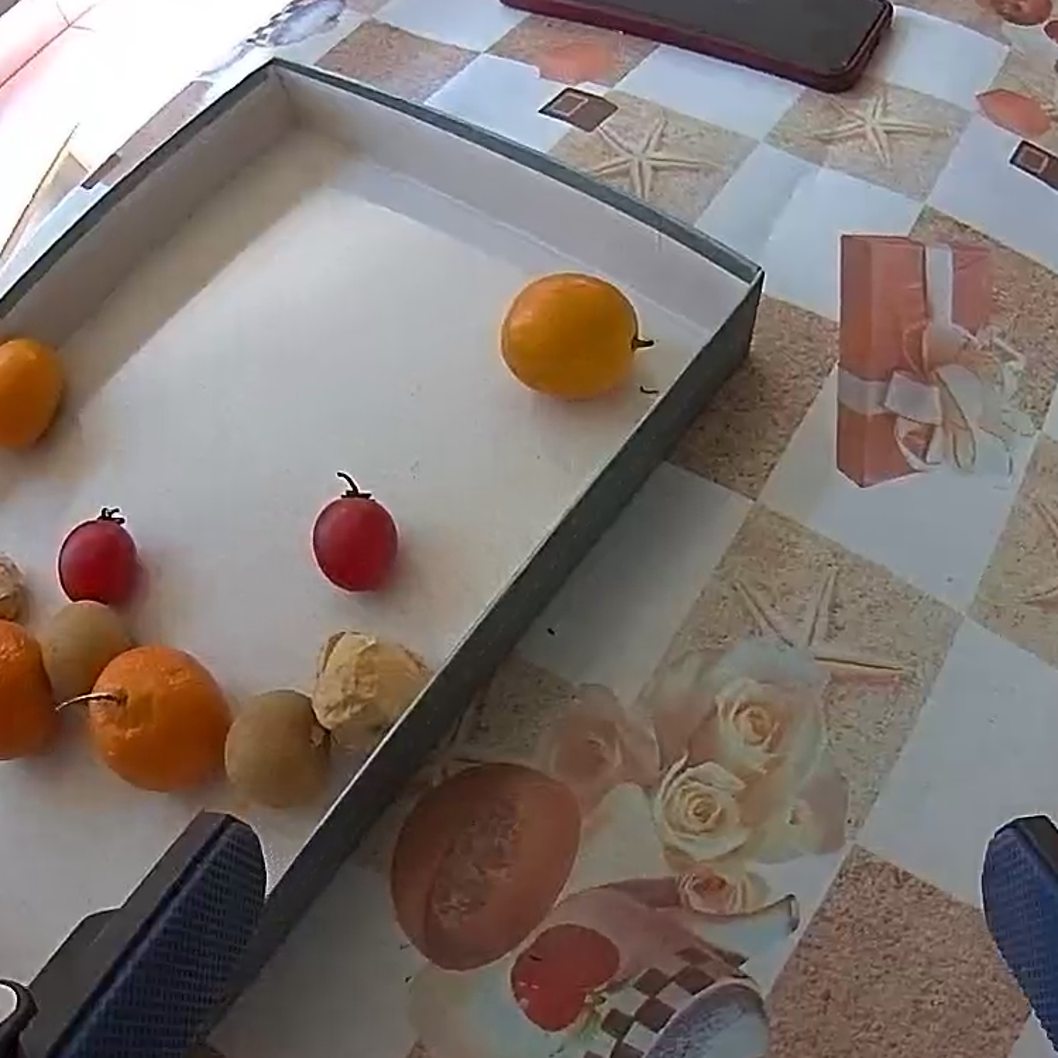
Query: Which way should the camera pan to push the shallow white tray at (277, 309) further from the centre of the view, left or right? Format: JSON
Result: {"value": "right"}
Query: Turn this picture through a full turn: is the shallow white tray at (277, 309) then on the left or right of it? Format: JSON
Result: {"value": "left"}
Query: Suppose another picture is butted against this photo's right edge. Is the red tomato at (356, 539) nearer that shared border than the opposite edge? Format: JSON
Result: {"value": "no"}
